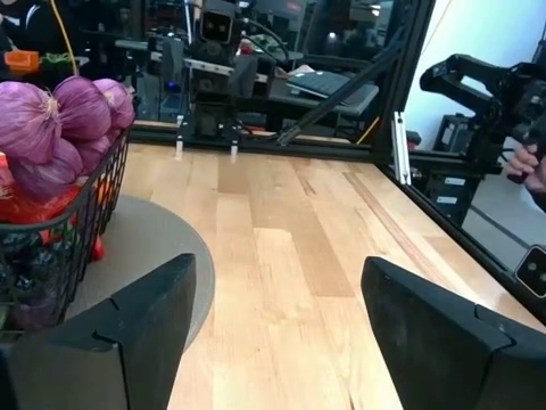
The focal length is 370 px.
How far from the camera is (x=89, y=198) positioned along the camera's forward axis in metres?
0.275

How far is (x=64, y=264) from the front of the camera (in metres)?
0.257

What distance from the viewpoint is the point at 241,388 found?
0.274m

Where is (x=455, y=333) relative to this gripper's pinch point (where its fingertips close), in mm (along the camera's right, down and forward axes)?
(30, 3, -43)

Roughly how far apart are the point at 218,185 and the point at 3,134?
15.02 inches

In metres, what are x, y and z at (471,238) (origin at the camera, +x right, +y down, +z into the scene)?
(0.282, 0.048, 0.543)

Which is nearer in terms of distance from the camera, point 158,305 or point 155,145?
point 158,305

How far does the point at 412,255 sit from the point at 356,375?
22.1 centimetres

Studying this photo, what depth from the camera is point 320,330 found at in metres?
0.351

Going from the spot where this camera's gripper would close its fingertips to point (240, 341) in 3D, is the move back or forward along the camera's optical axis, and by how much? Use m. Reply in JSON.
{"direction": "forward", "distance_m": 0.211}

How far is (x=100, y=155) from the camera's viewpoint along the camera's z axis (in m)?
0.323

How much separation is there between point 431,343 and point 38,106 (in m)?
0.275

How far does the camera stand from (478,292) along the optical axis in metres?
0.425

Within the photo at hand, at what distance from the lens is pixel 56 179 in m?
0.279

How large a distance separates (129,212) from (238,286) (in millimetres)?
200

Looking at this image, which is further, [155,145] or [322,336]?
[155,145]

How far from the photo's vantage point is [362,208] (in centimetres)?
60.0

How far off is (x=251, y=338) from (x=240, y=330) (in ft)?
0.044

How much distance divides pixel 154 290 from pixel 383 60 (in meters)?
0.745

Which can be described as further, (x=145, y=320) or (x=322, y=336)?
(x=322, y=336)

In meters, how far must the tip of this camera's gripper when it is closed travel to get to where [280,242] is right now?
0.368

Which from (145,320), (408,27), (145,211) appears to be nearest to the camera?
(145,320)

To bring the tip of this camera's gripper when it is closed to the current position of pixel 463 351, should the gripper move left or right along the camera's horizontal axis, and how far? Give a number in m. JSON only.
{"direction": "right", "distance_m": 0.030}

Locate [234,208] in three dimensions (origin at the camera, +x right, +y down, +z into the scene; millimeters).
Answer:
(-57, 6, 539)

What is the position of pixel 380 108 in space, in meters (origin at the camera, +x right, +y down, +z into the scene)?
(0.218, -0.196, 0.771)

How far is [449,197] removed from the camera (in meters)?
0.856

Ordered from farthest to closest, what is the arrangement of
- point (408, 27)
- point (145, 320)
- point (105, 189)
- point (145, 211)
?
point (408, 27) > point (145, 211) > point (105, 189) > point (145, 320)
